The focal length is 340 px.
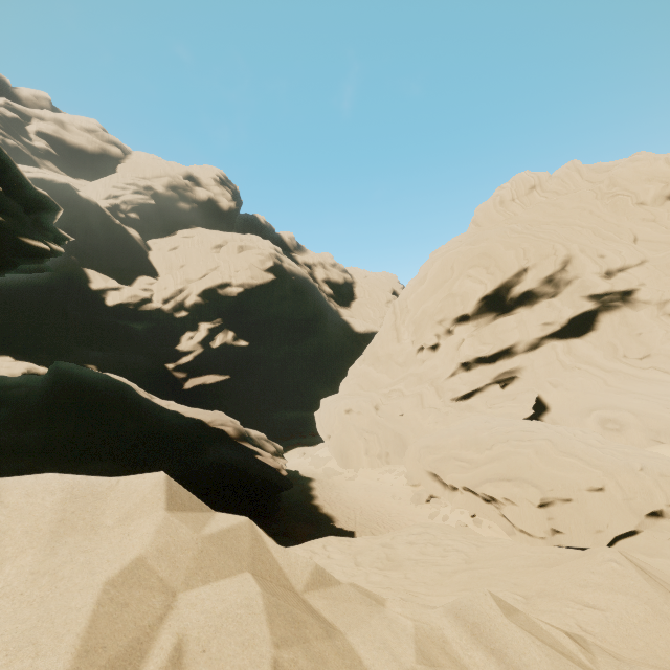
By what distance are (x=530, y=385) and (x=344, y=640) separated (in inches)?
1165

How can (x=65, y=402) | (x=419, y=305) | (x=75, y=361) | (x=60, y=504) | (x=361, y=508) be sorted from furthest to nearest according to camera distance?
(x=75, y=361), (x=419, y=305), (x=361, y=508), (x=65, y=402), (x=60, y=504)

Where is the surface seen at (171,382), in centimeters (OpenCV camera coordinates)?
(-2355, 685, 4816)

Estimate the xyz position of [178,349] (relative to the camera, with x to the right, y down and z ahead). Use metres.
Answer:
(-24.10, 2.18, 51.59)

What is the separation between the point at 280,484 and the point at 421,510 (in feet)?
31.6

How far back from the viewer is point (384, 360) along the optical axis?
120ft

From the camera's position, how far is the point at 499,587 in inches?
158

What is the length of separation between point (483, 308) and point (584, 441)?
13.0 m

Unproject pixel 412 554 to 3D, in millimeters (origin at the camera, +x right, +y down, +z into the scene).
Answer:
(1545, 4345, 6637)

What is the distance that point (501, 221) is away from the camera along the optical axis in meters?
37.6

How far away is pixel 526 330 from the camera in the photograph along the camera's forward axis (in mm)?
27656

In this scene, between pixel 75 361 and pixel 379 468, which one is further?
pixel 75 361

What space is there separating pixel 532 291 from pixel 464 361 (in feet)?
26.5

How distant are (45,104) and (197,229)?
167 ft

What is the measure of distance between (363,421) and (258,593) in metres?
31.1

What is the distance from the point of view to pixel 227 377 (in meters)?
54.1

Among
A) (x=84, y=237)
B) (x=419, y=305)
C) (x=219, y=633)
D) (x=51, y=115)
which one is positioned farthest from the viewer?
(x=51, y=115)

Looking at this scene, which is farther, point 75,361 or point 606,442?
point 75,361

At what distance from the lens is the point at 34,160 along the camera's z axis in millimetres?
60969

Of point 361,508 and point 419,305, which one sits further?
point 419,305

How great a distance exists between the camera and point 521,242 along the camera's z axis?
28812 mm

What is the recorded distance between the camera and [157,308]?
52.5 m

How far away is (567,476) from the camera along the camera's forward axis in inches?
624
